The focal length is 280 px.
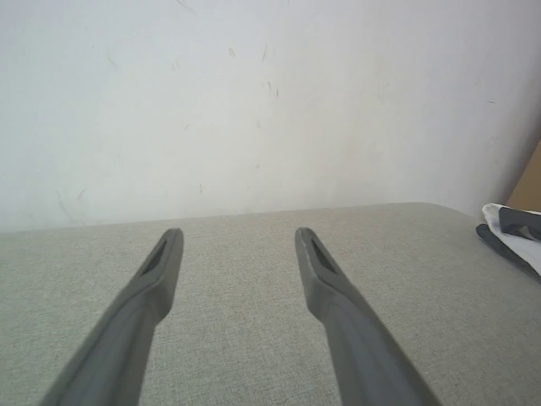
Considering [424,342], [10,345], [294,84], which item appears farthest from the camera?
[294,84]

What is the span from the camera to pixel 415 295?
0.308 meters

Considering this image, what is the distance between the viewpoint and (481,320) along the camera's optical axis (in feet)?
0.953

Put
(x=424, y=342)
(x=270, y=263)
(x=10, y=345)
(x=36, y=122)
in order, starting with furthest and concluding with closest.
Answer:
(x=36, y=122)
(x=270, y=263)
(x=424, y=342)
(x=10, y=345)

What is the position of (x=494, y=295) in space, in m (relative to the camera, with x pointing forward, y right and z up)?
(0.332, 0.257, -0.106)

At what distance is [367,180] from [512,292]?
0.429 m

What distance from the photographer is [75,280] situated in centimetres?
26.7

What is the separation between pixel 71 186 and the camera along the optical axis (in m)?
0.482

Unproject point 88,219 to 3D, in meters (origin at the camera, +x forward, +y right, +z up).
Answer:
(0.517, -0.357, -0.032)

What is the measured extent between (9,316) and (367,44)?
0.697 meters

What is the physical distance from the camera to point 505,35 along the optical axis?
688mm

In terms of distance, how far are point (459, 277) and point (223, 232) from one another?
304mm

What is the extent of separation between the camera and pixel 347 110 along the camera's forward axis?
2.048 feet

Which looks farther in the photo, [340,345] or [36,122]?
[36,122]

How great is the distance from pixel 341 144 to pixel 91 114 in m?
0.514

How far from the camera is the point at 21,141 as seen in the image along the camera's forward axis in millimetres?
422

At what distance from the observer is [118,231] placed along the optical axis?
373 millimetres

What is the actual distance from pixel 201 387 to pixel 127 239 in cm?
22.5

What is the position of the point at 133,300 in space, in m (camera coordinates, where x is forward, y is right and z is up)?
(0.069, -0.035, -0.025)

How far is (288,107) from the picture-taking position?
57.1 centimetres

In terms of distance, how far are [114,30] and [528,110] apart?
110.3 centimetres

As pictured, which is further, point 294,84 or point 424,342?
point 294,84

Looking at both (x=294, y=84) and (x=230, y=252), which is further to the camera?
(x=294, y=84)
